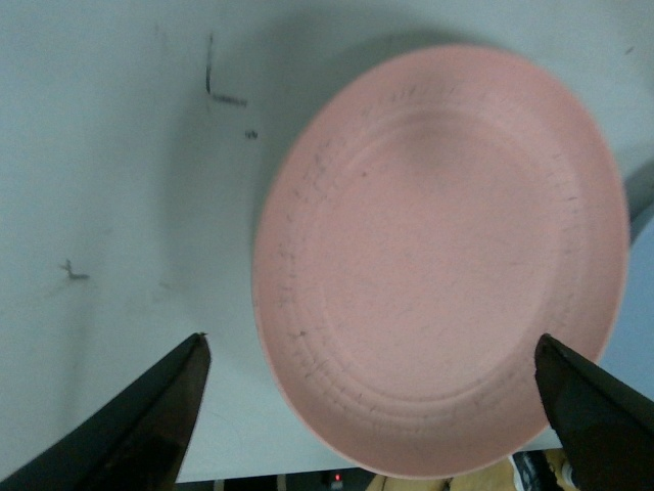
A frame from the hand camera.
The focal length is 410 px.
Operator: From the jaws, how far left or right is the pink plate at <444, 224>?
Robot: 5.7 centimeters to the right
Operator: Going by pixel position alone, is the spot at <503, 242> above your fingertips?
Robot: yes
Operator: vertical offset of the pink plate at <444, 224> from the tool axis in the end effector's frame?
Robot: 3.2 centimeters down
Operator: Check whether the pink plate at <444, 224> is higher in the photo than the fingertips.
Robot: yes
